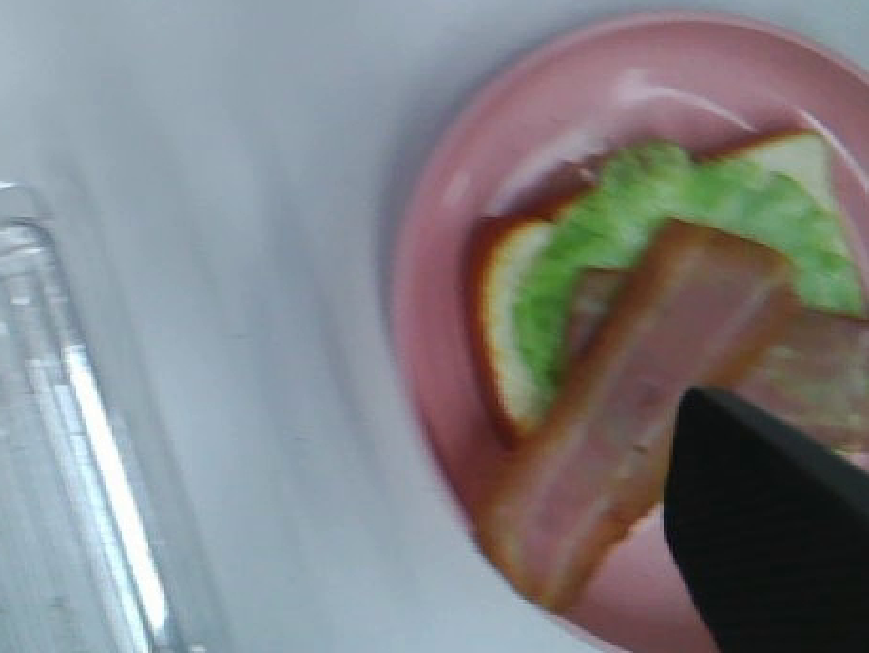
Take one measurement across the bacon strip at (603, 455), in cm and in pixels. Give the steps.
Physical span ~ 13.0 cm
Edges: (516, 587), (746, 241)
Span in pixels = sqrt((746 - 516)**2 + (587 - 241)**2) = 415 px
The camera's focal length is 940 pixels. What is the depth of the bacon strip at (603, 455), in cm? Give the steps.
Distance from the camera = focal length * physical span / span in pixels = 940 * 13.0 / 415 = 29.4 cm
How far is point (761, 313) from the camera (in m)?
0.30
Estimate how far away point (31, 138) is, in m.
0.31
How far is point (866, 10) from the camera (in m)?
0.34
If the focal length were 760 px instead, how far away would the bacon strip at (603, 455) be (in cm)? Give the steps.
Distance from the camera = focal length * physical span / span in pixels = 760 * 13.0 / 415 = 23.8 cm
